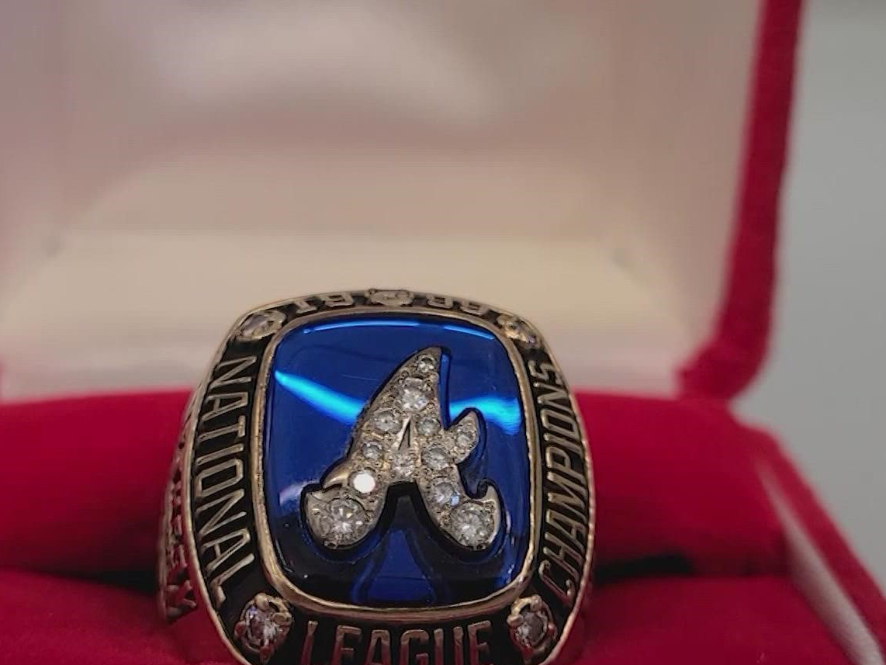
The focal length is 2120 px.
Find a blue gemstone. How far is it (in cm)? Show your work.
Position in the image: (323, 438)
Edge pixels: (350, 316), (436, 603)
Size in pixels = √((436 - 350)² + (603 - 316)²) = 300 px
Actual size ≈ 1.7 cm
Depth = focal length · actual size / size in pixels = 2120 · 1.7 / 300 = 12.0 cm
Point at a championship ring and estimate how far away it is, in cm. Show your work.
Position in the image: (382, 494)
Edge pixels: (171, 482), (591, 509)
Size in pixels = √((591 - 171)² + (509 - 482)²) = 421 px
Actual size ≈ 2.4 cm
Depth = focal length · actual size / size in pixels = 2120 · 2.4 / 421 = 12.1 cm
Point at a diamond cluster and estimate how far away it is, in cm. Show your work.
Position in the image: (405, 459)
Edge pixels: (338, 548), (441, 349)
Size in pixels = √((441 - 338)² + (548 - 349)²) = 224 px
Actual size ≈ 1.3 cm
Depth = focal length · actual size / size in pixels = 2120 · 1.3 / 224 = 12.3 cm
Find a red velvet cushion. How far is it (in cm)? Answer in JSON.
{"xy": [146, 659], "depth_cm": 11.8}
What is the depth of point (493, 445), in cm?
12.3
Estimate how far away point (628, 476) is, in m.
0.139
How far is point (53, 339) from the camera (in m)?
0.155
